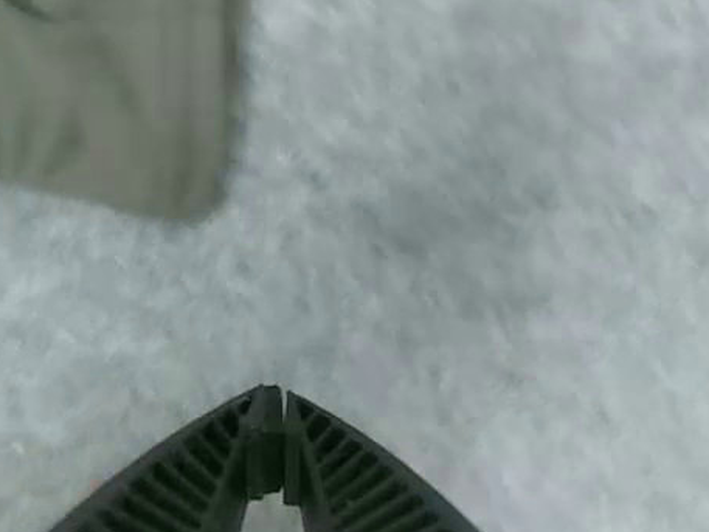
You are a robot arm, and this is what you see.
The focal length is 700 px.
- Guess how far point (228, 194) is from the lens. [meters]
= 0.225
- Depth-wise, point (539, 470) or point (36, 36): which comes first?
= point (36, 36)
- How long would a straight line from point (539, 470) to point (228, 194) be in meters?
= 0.151
